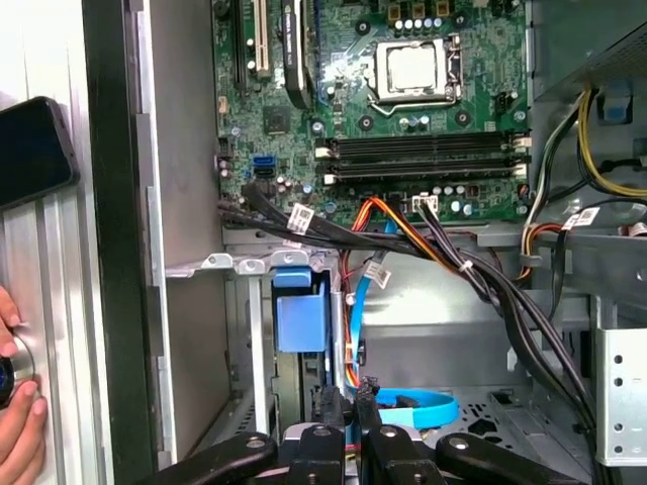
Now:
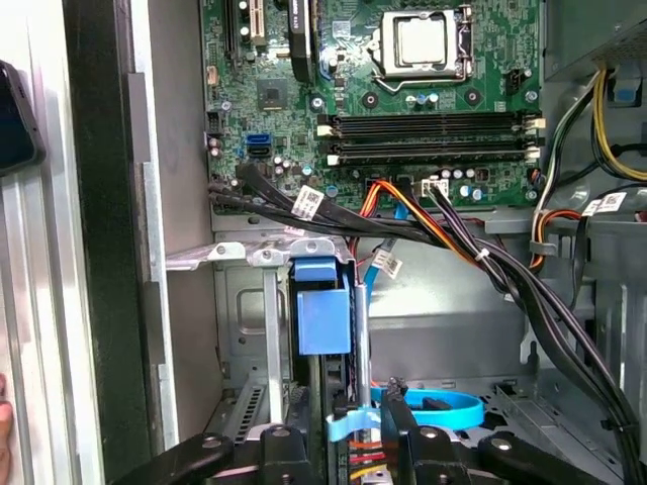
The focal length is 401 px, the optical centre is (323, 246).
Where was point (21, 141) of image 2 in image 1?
[60, 166]
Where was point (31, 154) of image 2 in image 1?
[68, 176]
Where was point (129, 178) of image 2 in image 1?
[136, 200]
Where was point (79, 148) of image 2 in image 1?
[96, 176]
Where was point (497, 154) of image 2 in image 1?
[485, 171]
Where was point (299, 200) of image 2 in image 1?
[293, 216]
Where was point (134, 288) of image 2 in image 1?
[139, 291]
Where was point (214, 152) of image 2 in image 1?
[224, 173]
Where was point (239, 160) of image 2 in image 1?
[246, 179]
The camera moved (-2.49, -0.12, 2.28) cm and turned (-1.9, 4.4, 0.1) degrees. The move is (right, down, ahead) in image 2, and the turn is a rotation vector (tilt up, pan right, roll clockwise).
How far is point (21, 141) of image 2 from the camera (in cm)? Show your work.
Same point in image 1: (60, 166)
Lens distortion: small
Without the rotation = (60, 166) rotated by (1.9, -4.4, -0.1) degrees = (11, 148)
Disparity in x = 11 - 21 = -10 px
Pixels from centre = 11 - 323 = -312 px
Depth = (focal length * move right - pixels from centre * move ahead) / disparity = (401 * (-2.49) - (-312) * 2.28) / (-10) = (-998.49 - (-711.36)) / (-10) = -287.13 / (-10) = 28.7 cm
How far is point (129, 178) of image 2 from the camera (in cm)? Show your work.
Same point in image 1: (136, 200)
Lens distortion: small
Without the rotation = (136, 200) rotated by (1.9, -4.4, -0.1) degrees = (96, 185)
Disparity in x = 96 - 129 = -33 px
Pixels from centre = 96 - 323 = -227 px
Depth = (focal length * move right - pixels from centre * move ahead) / disparity = (401 * (-2.49) - (-227) * 2.28) / (-33) = (-998.49 - (-517.56)) / (-33) = -480.93 / (-33) = 14.6 cm
